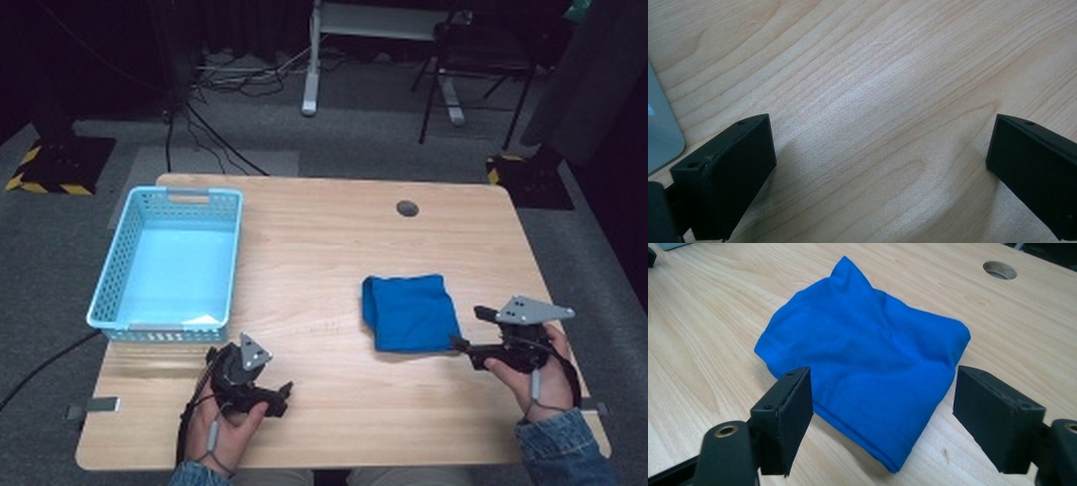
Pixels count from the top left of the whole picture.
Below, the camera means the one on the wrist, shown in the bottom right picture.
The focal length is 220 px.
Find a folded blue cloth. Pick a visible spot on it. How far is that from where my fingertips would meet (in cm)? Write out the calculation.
Where the fingertips would meet: pixel (879, 381), depth ≈ 11.2 cm
Folded blue cloth: pixel (865, 364), depth ≈ 18.9 cm
Forward = object depth - fingertip depth = 18.9 - 11.2 = 7.7 cm
Right of the fingertips ≈ -0.5 cm
Down from the fingertips ≈ -0.8 cm
Straight-line distance = √(forward² + right² + down²) = √(7.7² + (-0.5)² + (-0.8)²) = 7.8 cm
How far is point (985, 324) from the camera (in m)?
0.257
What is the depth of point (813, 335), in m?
0.191
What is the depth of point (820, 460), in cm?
16.1
